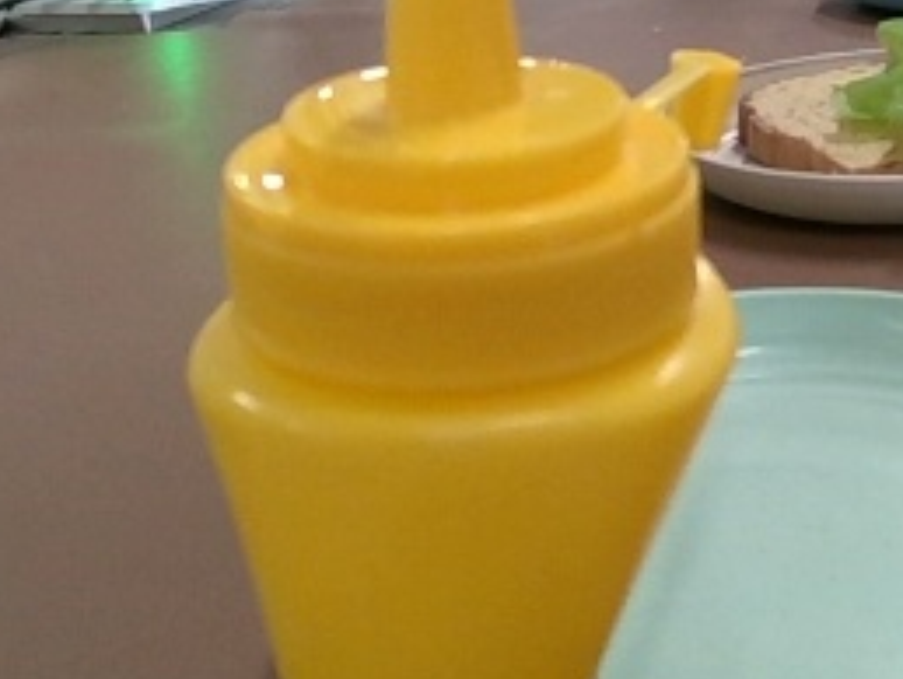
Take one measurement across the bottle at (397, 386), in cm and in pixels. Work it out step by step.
Real size ≈ 3.7 cm
Edges: (208, 321), (674, 483)
Size in pixels = √((674 - 208)² + (483 - 321)²) = 493 px
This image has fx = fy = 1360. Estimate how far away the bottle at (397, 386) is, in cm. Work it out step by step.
Distance from the camera = focal length × real size / size in pixels = 1360 × 3.7 / 493 = 10.2 cm
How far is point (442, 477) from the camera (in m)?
0.093
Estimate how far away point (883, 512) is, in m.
0.306
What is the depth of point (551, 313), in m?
0.094
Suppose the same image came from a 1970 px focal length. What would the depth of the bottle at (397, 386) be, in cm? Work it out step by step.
Distance from the camera = focal length × real size / size in pixels = 1970 × 3.7 / 493 = 14.8 cm
